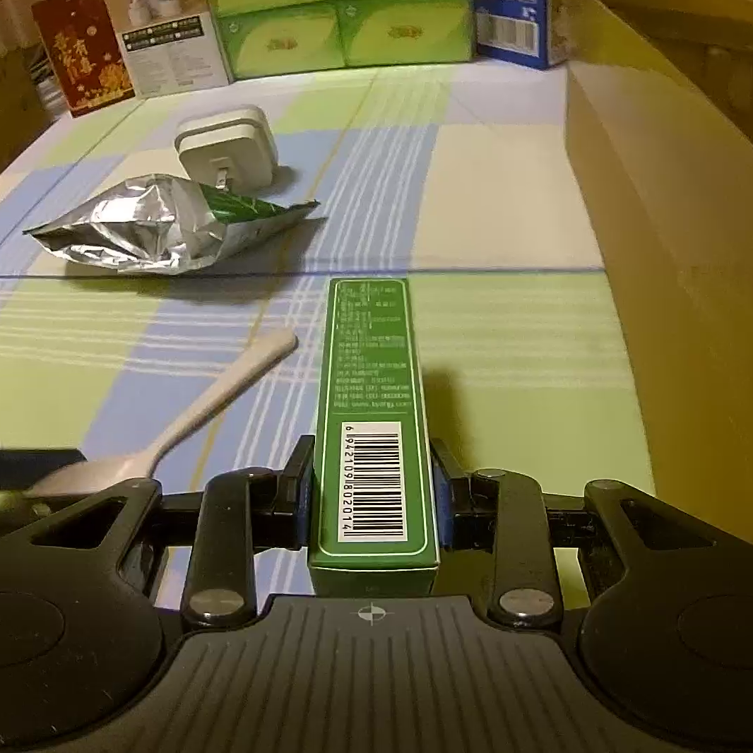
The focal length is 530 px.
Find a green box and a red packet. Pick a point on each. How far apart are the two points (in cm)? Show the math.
Green box: pixel (374, 540), depth ~ 9.8 cm
Red packet: pixel (75, 27), depth ~ 47.8 cm
Offset across the image ~ 51.9 cm
Depth offset = 47.8 - 9.8 = 38.0 cm
Distance = sqrt(offset across the image**2 + depth offset**2) = sqrt(51.9**2 + 38.0**2) = 64.3 cm
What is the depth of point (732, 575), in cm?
5.3
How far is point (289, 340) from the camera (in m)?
0.26
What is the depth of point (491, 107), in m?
0.40
